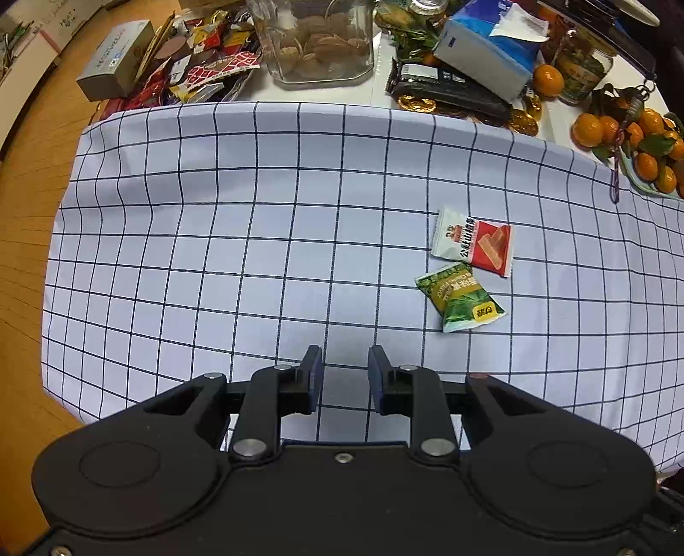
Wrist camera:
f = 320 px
The camera is separated from the spot at 276,15 by 21.4 centimeters.
The range from the camera to the spot at 494,270 is 25.7 centimeters.
From the lens, the spot at 210,415 is about 7.5 centimeters away.
The estimated depth of the spot at 157,109 from the camera is 25.0 centimeters.
Looking through the camera, the spot at 198,300 is about 27.2 centimeters away.
The distance from the camera to the spot at 450,83 is 27.6 centimeters.
